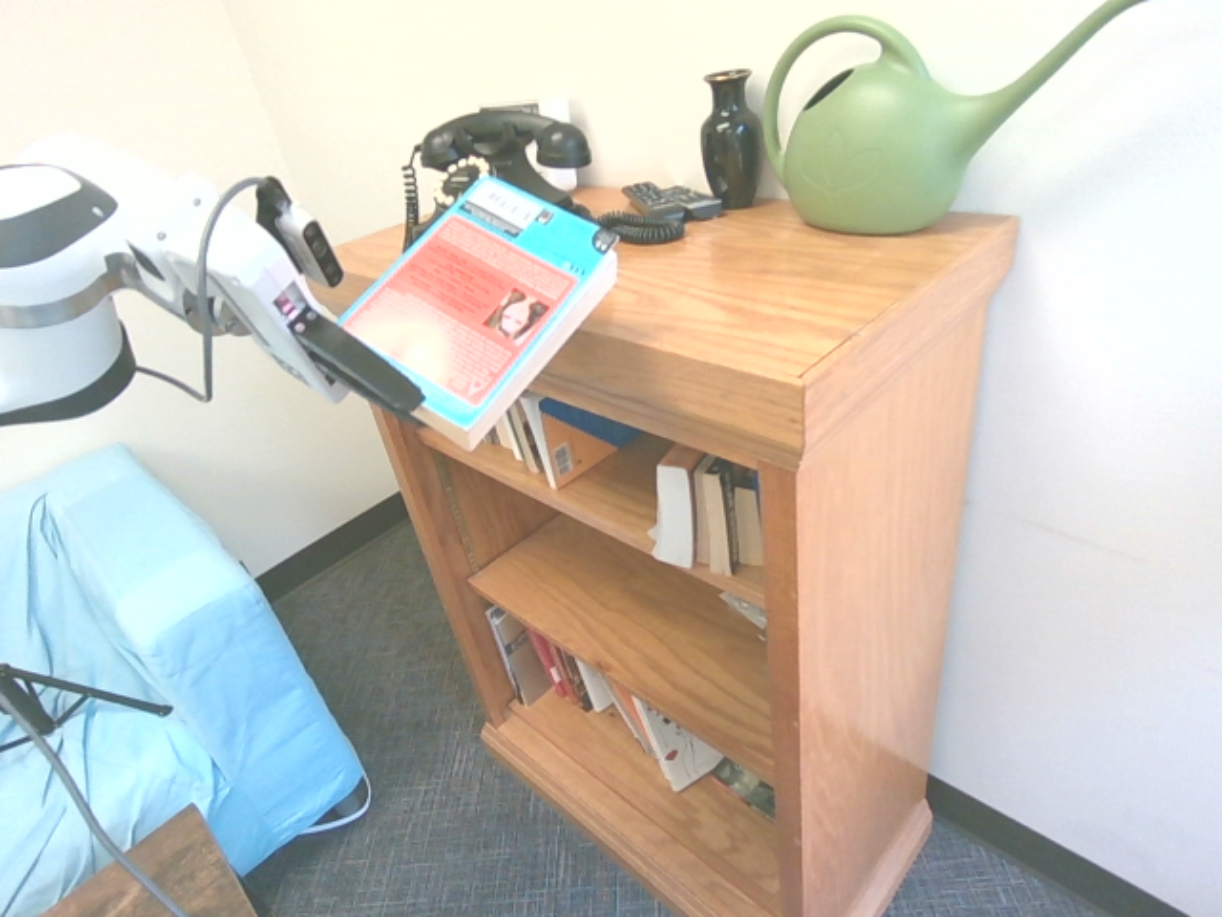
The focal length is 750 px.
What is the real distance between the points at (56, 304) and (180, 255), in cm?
11.2
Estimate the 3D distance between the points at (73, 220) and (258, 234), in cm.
14.1
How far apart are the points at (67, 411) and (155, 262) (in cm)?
16.4
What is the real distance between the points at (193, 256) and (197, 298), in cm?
8.9
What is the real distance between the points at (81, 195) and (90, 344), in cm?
10.4
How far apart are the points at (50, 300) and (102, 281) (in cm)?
4.1
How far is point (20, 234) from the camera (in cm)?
47.2
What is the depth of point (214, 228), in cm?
46.6
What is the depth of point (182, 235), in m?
0.47
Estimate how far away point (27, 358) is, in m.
0.52
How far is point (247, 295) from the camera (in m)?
0.48
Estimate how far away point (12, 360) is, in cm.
52.1
